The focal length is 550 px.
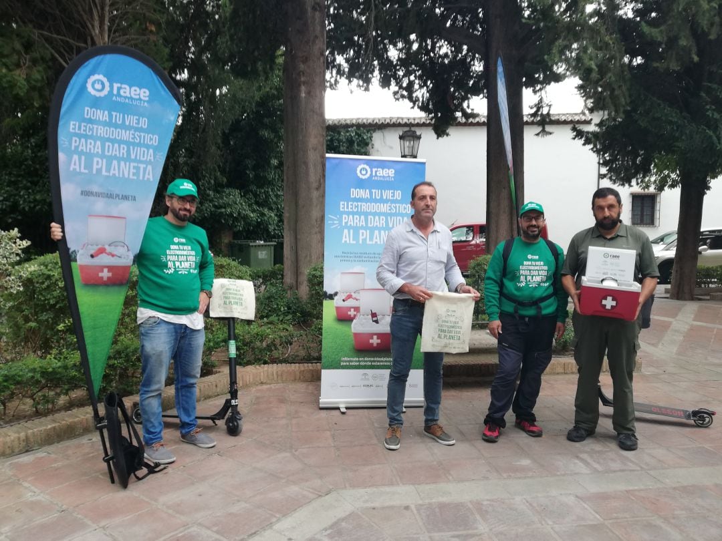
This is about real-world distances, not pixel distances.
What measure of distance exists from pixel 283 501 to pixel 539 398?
9.48 feet

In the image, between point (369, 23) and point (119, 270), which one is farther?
point (369, 23)

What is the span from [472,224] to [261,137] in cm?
732

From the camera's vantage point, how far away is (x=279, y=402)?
15.8ft

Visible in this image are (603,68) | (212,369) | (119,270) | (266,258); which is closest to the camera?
(119,270)

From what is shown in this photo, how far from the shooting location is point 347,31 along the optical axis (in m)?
10.3

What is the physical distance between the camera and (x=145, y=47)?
8.76 meters

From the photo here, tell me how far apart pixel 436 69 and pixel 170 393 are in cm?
935

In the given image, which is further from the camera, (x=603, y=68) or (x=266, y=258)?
(x=266, y=258)

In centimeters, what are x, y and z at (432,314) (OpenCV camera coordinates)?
(49, 30, 379)

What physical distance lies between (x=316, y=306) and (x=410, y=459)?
8.97 ft

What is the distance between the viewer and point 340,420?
4.43 metres

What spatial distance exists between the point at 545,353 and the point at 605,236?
3.06ft

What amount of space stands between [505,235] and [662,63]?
401cm

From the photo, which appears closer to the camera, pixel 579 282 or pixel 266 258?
pixel 579 282

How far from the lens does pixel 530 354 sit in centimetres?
408

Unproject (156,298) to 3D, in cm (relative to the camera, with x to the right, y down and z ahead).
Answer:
(-129, 18, 349)

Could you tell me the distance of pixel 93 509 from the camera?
2.92 m

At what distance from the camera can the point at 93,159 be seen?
3.21 metres

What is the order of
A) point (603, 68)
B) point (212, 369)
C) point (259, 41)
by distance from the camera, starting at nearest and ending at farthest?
point (212, 369)
point (603, 68)
point (259, 41)

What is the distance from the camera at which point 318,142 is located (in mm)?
7766

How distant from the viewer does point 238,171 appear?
18.6 metres

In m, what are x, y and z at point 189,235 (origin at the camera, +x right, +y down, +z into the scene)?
(-1.14, -0.23, 3.66)
